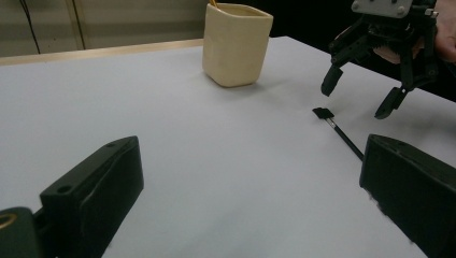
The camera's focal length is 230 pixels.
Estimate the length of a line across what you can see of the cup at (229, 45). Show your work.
Real span ≈ 9.9 cm
Opposite edges: (203, 43), (266, 48)
Apparent span = sqrt((266 - 203)^2 + (48 - 43)^2) = 63 px
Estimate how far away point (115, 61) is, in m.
0.40
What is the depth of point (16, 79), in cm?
31.2
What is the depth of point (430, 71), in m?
0.24
